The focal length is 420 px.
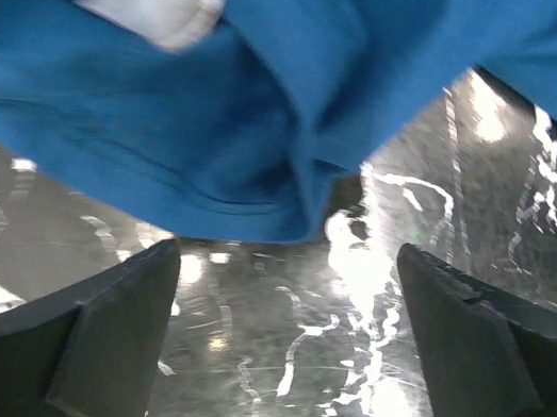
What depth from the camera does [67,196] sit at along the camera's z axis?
0.180 meters

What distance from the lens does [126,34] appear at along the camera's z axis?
5.71 inches

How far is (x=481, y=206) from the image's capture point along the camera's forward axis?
188 millimetres

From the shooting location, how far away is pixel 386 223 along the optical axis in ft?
0.618

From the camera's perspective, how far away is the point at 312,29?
14.9 cm

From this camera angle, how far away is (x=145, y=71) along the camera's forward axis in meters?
0.154

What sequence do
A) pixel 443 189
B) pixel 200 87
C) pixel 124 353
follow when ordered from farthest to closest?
1. pixel 443 189
2. pixel 200 87
3. pixel 124 353

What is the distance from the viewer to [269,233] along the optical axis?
184mm

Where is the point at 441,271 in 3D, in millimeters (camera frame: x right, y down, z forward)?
(45, 17, 112)

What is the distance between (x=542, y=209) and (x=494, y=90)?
6.1cm

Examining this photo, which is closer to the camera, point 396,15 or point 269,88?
point 396,15

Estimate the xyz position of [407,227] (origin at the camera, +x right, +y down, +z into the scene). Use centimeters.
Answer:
(5.9, 0.9, 18.9)

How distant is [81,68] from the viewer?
0.487ft

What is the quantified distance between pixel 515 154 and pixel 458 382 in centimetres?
12.5

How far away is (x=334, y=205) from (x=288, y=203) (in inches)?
0.85

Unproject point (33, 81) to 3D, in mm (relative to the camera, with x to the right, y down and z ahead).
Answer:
(-87, -45, 150)

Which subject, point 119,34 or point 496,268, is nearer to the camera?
point 119,34

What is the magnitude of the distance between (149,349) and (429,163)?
0.135 metres

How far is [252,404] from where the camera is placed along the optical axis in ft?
0.687

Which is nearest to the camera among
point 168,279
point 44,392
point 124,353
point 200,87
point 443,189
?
point 44,392

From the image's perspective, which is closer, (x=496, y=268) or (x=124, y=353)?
(x=124, y=353)

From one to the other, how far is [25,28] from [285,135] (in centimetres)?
9.9

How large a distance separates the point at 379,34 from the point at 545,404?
0.432 feet
